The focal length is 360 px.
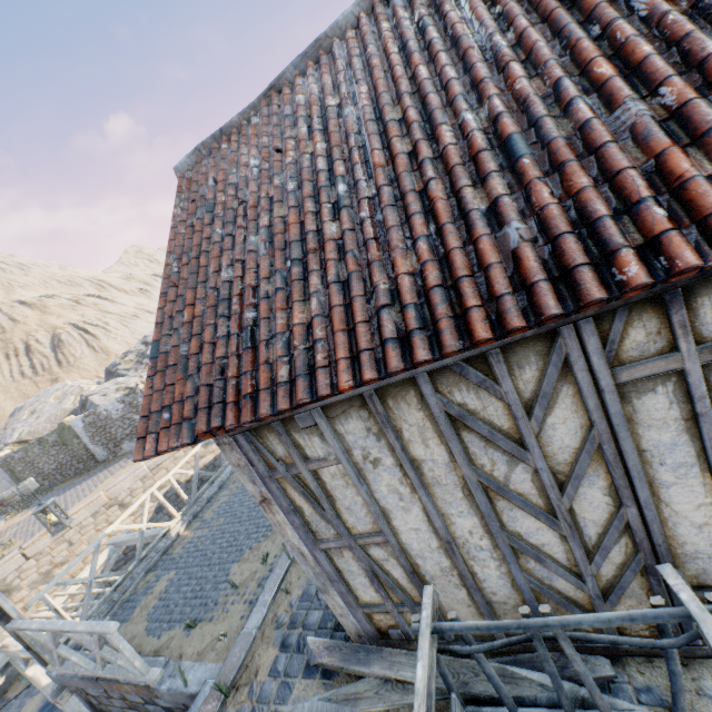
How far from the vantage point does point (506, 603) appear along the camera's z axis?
119 inches

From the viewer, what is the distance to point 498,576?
9.62ft

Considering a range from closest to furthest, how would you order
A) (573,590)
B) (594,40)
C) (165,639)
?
(594,40) → (573,590) → (165,639)

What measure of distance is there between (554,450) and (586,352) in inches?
28.2

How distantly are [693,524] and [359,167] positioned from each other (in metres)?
3.53

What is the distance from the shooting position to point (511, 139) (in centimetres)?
231

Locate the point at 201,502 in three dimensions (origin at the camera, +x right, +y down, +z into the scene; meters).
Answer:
(-4.00, 3.79, 9.23)

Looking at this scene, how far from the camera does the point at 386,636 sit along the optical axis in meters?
3.72

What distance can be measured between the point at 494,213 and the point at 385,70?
2.23 meters

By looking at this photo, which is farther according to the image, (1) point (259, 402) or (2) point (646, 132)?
(1) point (259, 402)

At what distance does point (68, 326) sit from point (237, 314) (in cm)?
6246

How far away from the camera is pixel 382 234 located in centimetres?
273

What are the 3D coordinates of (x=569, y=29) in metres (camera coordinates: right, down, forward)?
(1.41, -2.16, 2.36)

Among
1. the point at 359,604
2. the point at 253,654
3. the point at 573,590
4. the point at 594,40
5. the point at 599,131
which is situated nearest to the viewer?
the point at 599,131

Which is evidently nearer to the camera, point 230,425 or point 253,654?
point 230,425

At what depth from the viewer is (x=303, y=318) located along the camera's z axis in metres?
2.87

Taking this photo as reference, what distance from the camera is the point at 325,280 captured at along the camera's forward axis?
2900 millimetres

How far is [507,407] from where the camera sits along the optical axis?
2309 mm

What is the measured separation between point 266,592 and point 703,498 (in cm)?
530

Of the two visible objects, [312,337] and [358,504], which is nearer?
[312,337]

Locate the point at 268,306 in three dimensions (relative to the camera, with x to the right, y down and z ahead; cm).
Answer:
(-77, -44, 316)

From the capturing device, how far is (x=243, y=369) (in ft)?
10.1

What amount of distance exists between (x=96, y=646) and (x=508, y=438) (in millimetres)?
6168
